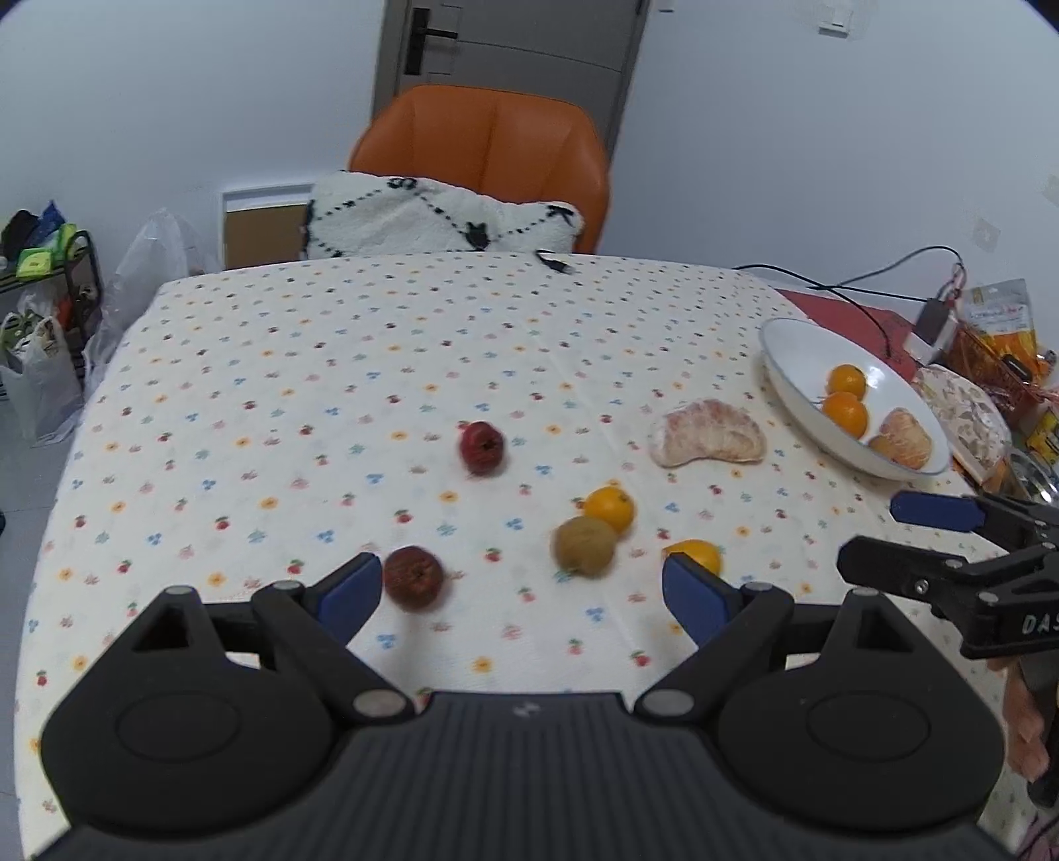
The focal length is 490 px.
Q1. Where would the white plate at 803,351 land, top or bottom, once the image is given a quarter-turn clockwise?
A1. Bottom

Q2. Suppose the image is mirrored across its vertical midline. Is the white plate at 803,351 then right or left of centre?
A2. Left

